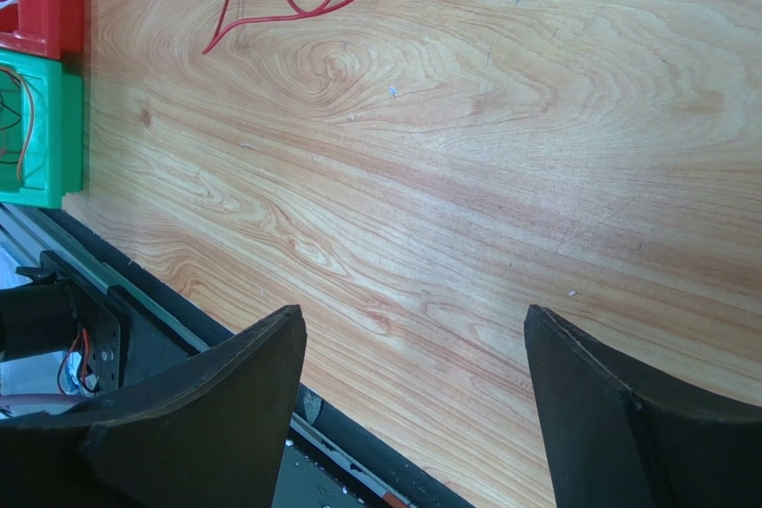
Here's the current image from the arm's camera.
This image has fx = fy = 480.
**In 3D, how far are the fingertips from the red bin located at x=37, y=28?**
0.413 m.

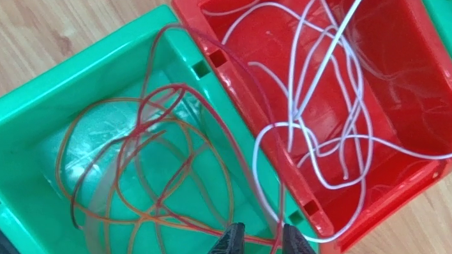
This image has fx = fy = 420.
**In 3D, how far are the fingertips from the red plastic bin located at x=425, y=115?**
0.174 m.

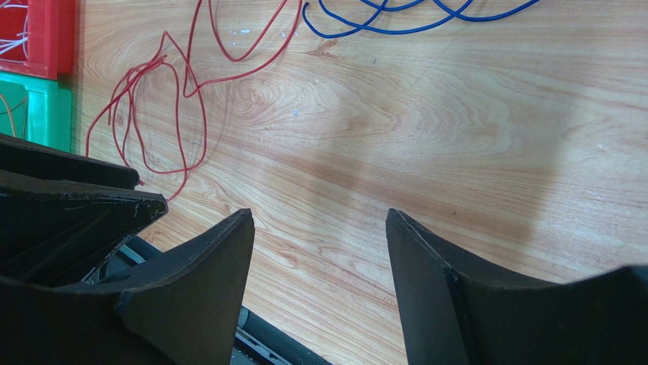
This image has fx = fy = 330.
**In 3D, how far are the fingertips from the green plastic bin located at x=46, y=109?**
0.402 m.

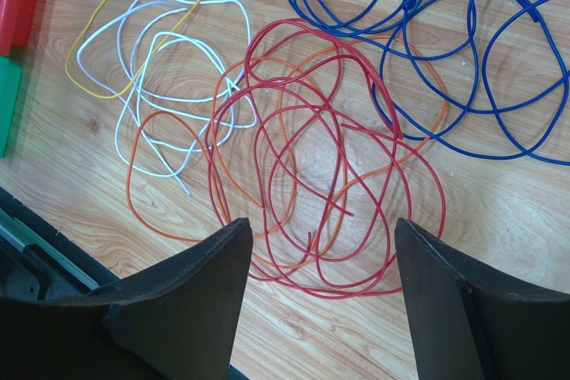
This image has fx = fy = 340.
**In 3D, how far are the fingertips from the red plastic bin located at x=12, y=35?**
0.366 m.

